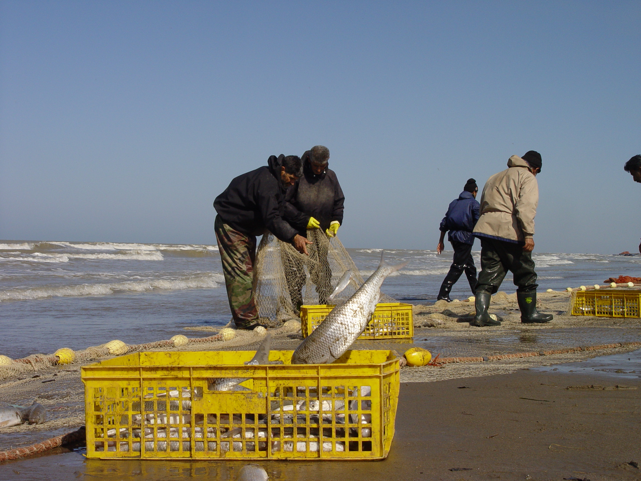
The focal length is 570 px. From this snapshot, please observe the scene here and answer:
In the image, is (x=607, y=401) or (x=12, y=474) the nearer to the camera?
(x=12, y=474)

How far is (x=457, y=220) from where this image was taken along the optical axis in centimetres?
988

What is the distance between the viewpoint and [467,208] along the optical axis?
984 cm

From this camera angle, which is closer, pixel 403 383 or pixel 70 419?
pixel 70 419

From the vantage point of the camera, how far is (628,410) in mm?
2936

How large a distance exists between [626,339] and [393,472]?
419 centimetres

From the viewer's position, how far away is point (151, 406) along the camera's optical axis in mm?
2930

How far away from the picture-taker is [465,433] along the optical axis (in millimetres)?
2646

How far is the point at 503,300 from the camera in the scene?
10156 mm

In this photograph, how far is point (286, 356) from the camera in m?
3.04

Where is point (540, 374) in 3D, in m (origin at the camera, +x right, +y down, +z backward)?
(1.53, 0.93, -3.94)

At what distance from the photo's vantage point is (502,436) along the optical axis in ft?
8.45

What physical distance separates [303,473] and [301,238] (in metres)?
4.02

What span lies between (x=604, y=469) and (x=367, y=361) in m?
1.15

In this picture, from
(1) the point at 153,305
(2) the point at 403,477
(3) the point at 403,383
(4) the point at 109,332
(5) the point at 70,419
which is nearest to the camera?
(2) the point at 403,477

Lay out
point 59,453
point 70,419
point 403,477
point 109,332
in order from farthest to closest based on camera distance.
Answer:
point 109,332 > point 70,419 > point 59,453 > point 403,477

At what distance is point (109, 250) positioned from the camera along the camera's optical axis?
35.8m

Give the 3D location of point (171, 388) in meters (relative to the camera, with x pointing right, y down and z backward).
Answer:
(-0.77, 0.77, -2.94)

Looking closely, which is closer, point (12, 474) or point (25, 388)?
point (12, 474)

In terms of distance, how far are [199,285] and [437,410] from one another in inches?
557

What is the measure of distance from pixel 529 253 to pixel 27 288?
11729mm

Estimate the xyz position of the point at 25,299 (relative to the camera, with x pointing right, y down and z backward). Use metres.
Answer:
(-6.27, 1.27, -12.08)

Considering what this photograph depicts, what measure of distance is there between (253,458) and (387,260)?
125ft
